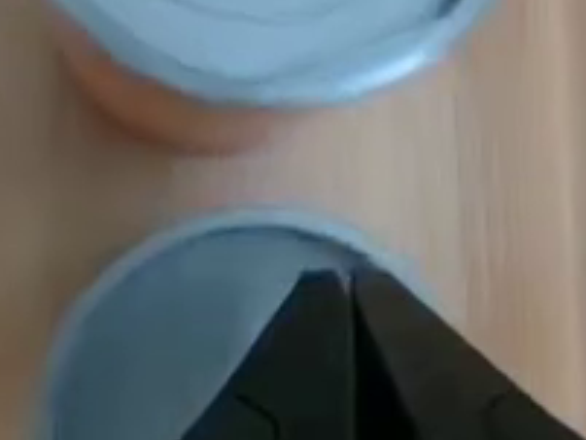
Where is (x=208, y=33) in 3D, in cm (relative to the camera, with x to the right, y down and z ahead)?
(-1.0, -2.3, 11.4)

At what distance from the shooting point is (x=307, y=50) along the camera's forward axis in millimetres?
115

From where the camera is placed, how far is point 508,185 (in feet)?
0.830

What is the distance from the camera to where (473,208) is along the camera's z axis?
0.824ft

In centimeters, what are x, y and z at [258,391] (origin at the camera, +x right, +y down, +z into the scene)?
(-0.3, 1.3, 7.6)

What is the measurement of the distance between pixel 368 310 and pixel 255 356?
0.016 m

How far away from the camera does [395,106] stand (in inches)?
9.75

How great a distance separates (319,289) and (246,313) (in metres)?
0.046

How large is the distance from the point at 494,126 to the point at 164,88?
157 mm

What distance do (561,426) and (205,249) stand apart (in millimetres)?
77

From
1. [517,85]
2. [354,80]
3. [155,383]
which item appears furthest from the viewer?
[517,85]

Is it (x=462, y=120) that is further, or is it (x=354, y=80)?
(x=462, y=120)

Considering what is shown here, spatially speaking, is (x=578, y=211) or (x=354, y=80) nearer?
(x=354, y=80)

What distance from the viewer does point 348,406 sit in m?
0.076

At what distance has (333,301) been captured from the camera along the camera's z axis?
3.82 inches

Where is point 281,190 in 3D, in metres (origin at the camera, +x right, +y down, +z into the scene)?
(-0.003, -0.008, 0.241)

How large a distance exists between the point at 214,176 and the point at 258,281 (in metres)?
0.097

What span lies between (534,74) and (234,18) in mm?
158

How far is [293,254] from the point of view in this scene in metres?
0.143

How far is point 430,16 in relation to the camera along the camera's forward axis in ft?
0.381

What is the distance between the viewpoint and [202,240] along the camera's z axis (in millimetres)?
139

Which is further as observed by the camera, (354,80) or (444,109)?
(444,109)

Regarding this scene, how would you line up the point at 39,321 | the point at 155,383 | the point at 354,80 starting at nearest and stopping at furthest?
1. the point at 354,80
2. the point at 155,383
3. the point at 39,321
